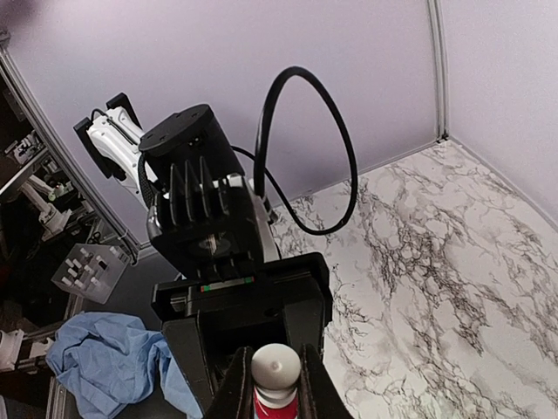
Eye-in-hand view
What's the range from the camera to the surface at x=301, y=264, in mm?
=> It's about 167 mm away.
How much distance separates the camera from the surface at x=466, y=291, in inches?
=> Looks like 17.9 in.
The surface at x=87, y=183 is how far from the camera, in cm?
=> 70.5 cm or so.
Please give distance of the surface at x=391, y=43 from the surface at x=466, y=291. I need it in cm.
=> Just about 61.6 cm.
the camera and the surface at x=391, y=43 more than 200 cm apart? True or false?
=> false
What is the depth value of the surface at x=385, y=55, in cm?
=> 67.8 cm, roughly.
